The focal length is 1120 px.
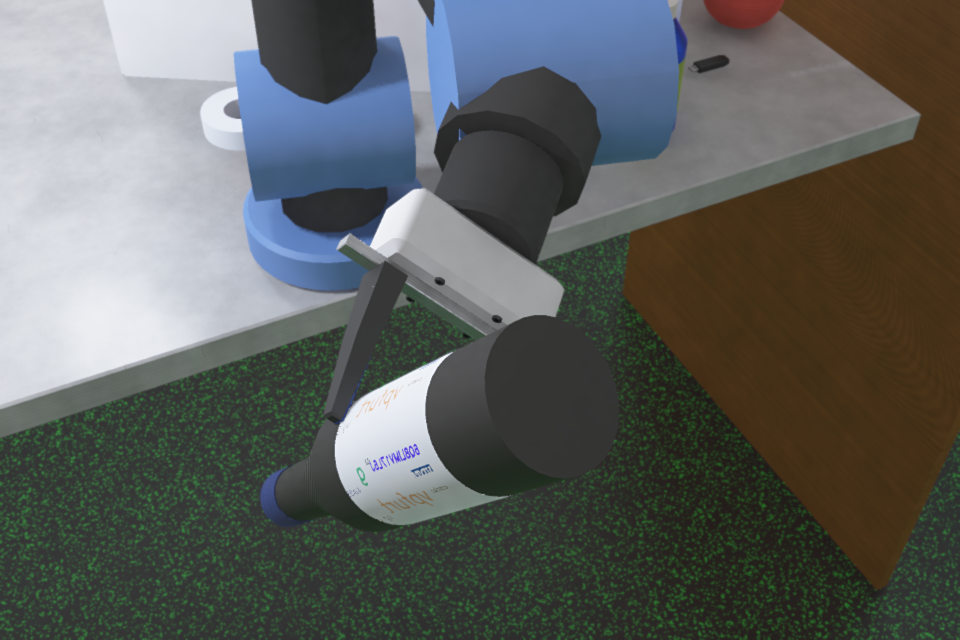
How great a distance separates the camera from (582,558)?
1767mm

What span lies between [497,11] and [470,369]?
0.785 ft

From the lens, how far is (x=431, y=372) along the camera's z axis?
0.43 metres

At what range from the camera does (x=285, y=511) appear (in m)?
0.56

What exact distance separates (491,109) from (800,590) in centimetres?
138.0

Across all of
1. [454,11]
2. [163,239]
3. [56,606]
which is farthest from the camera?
[56,606]

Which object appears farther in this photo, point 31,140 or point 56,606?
point 56,606

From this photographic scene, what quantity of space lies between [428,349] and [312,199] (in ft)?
4.26

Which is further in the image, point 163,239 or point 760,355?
point 760,355

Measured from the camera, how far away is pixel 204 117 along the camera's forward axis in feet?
3.15

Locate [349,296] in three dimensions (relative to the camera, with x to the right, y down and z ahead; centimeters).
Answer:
(-9.7, -1.7, 83.0)

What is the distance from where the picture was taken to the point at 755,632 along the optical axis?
5.494 ft

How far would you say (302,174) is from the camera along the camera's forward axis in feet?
2.53

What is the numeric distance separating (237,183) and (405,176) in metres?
0.20

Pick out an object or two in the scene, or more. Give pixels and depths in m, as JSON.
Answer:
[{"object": "bottle", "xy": [459, 432], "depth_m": 0.398}]

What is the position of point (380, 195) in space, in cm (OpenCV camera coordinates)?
(-7.4, -9.3, 83.2)

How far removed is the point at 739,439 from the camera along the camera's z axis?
194.3cm

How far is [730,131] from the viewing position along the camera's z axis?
3.223ft
